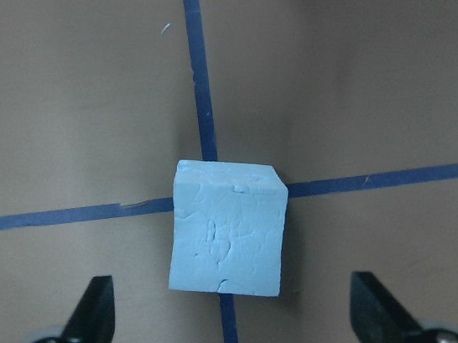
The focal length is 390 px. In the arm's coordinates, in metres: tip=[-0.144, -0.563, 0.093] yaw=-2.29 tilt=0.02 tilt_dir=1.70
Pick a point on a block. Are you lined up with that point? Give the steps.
Block: pixel (229, 204)
Spot straight below the gripper: (225, 244)
Error right in the picture: about 0.002 m
Error up in the picture: about 0.020 m
Picture right, in the arm's axes = (cos(yaw), sin(yaw)) = (cos(-2.29), sin(-2.29)) = (-0.659, -0.752)
Picture up, in the arm's axes = (-sin(yaw), cos(yaw)) = (0.752, -0.659)
Move = error right * picture right + error up * picture up = 0.002 * (-0.659, -0.752) + 0.020 * (0.752, -0.659) = (0.014, -0.015) m
Goal = tip + move = (-0.144, -0.563) + (0.014, -0.015) = (-0.130, -0.578) m
Distance to move = sqrt(0.014^2 + (-0.015)^2) = 0.021 m
Lined up (within 0.02 m)? 0.021 >= 0.02, so no
